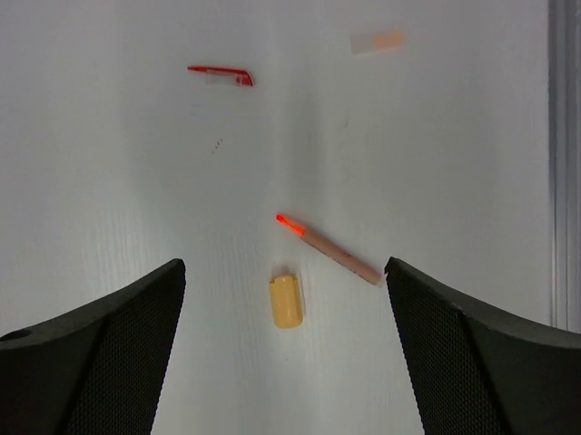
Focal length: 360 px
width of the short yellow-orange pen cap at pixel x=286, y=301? 26mm
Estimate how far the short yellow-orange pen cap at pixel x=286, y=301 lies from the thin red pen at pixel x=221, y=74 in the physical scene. 187mm
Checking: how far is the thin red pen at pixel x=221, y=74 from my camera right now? 281mm
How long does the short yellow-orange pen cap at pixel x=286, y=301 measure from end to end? 44mm
